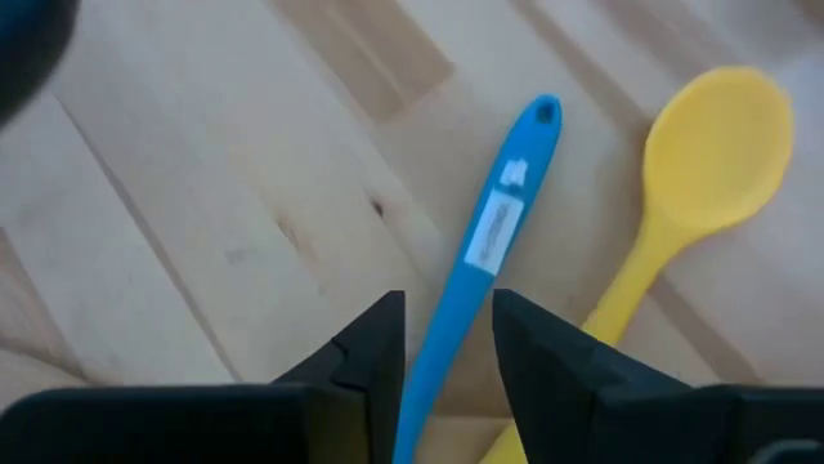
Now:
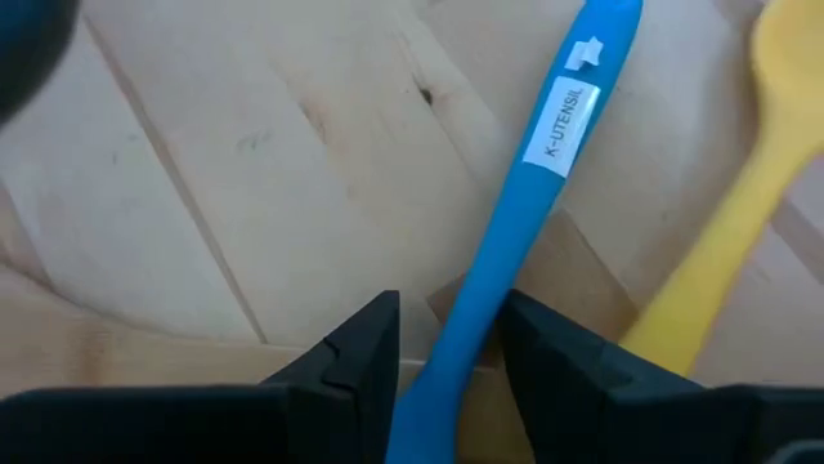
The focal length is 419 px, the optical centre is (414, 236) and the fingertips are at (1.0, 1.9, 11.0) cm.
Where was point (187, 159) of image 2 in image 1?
[185, 266]
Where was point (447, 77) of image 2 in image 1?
[395, 193]
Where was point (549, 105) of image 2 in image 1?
[484, 216]
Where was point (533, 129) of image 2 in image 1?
[471, 237]
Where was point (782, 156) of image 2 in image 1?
[659, 245]
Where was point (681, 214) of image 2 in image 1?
[583, 294]
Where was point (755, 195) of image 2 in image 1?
[639, 271]
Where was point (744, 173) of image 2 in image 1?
[632, 255]
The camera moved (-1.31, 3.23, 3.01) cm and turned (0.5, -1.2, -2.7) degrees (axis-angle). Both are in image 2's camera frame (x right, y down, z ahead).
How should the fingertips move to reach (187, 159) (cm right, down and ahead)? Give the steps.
Same point in image 1: (185, 266)
Lens distortion: small
Corrected for the turn = (185, 266) rotated by (-0.5, 1.2, 2.7) degrees = (195, 259)
Parallax in y = 259 - 159 = 100 px
Pixels from centre = 259 - 236 = 23 px
Depth = (focal length * move down - pixels from centre * move ahead) / parallax = (419 * 3.23 - 23 * 3.01) / 100 = (1353.37 - 69.23) / 100 = 1284.14 / 100 = 12.8 cm
Right of the camera = (x - centre x) * depth / focal length = (187 - 414) * 12.8 / 419 = -6.9 cm
Down from the camera = (y - centre y) * depth / focal length = (159 - 236) * 12.8 / 419 = -2.4 cm
From the fingertips = (right, down, depth) - fingertips = (-6.9, -2.4, 12.8) - (1.0, 1.9, 11.0) = (-7.9, -4.3, 1.8) cm
Between the fingers? no
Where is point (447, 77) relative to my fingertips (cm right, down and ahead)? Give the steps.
Same point in image 1: (395, 193)
Lens distortion: small
Corrected for the turn = (395, 193) rotated by (-0.5, 1.2, 2.7) degrees = (406, 196)
Parallax in y = 196 - 77 = 119 px
Pixels from centre = 196 - 236 = -40 px
Depth = (focal length * move down - pixels from centre * move ahead) / parallax = (419 * 3.23 - (-40) * 3.01) / 119 = (1353.37 - (-120.4)) / 119 = 1473.77 / 119 = 12.4 cm
Right of the camera = (x - centre x) * depth / focal length = (447 - 414) * 12.4 / 419 = 1.0 cm
Down from the camera = (y - centre y) * depth / focal length = (77 - 236) * 12.4 / 419 = -4.7 cm
From the fingertips = (right, down, depth) - fingertips = (1.0, -4.7, 12.4) - (1.0, 1.9, 11.0) = (0.0, -6.6, 1.4) cm
Between the fingers? no
